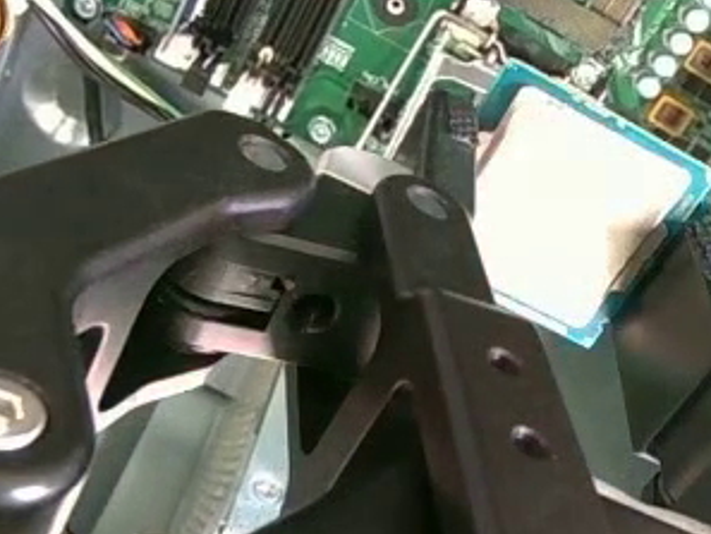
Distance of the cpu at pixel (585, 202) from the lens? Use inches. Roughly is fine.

It's 6 inches away.

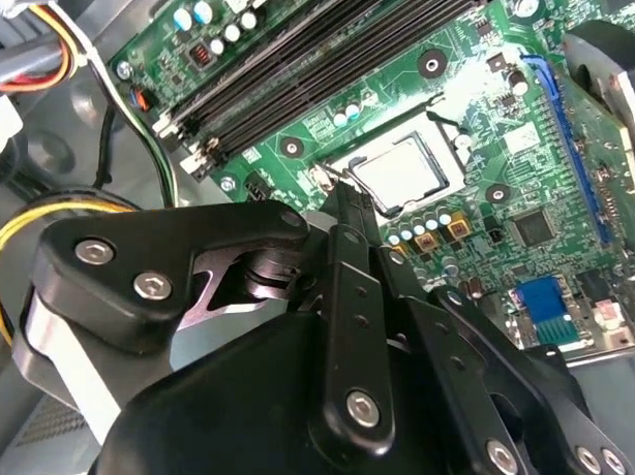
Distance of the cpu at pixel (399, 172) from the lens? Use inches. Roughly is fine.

It's 8 inches away.

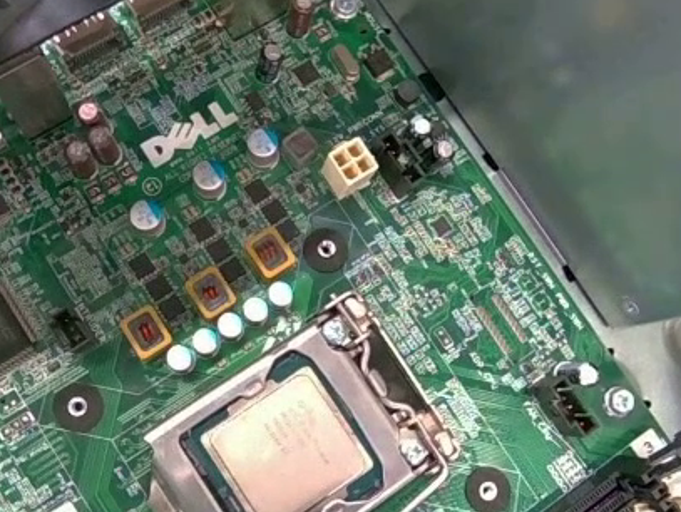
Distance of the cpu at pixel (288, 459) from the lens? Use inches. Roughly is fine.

It's 6 inches away.

